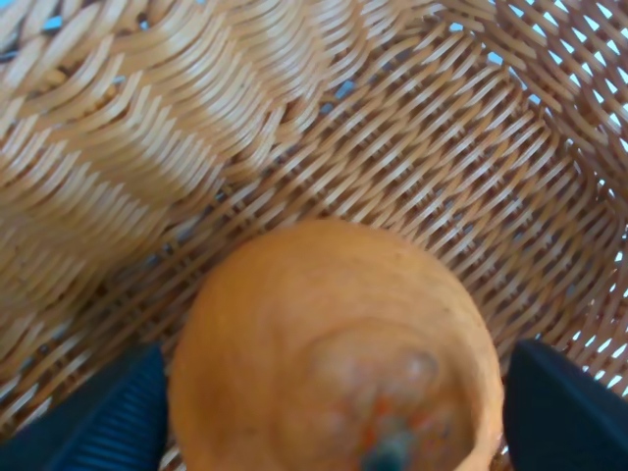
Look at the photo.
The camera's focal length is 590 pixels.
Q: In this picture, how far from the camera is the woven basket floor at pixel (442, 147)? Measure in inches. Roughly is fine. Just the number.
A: 8
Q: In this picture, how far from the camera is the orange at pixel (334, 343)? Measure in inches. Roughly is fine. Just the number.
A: 4
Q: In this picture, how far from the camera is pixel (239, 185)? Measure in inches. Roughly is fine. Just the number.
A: 7
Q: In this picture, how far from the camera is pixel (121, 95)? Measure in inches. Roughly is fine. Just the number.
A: 5
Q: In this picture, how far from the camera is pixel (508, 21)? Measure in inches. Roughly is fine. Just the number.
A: 7
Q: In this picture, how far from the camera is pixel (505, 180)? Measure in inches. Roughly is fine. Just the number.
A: 8
